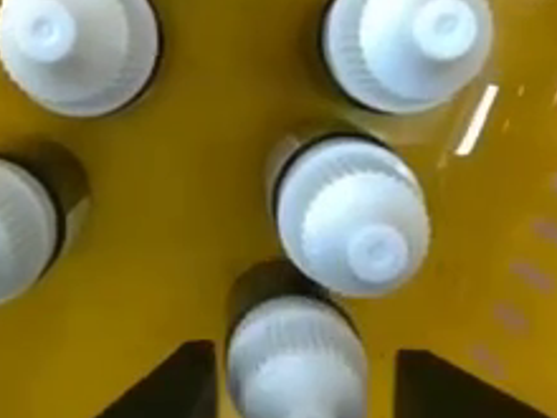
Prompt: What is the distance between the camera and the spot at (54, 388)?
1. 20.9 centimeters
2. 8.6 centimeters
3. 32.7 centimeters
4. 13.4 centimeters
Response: 4

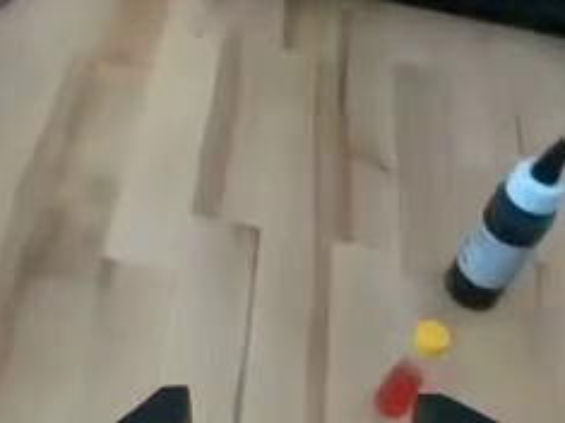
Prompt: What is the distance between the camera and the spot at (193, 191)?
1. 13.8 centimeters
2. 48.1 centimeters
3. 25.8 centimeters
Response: 2

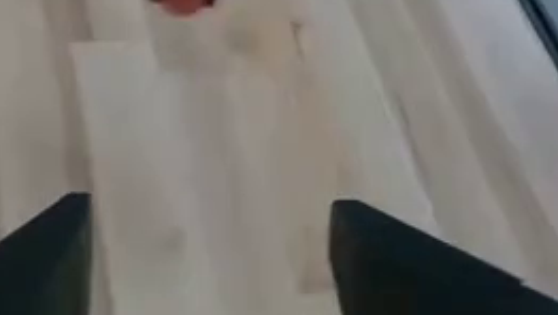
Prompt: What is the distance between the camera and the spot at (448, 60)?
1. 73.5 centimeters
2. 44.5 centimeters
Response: 2

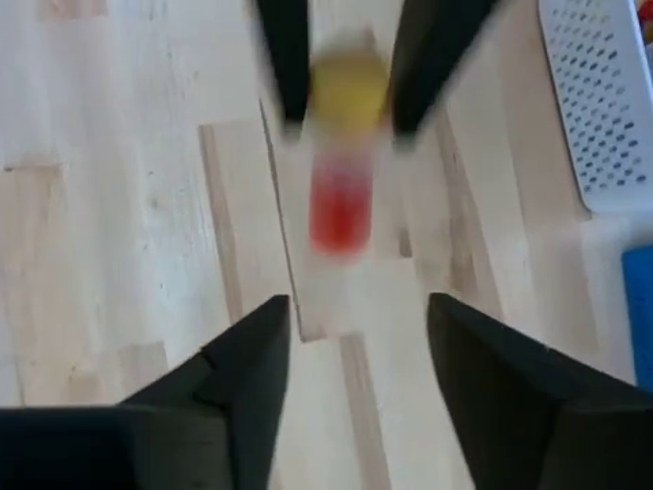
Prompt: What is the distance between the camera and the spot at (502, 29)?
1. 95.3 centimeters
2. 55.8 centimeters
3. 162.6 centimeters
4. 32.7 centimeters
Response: 4

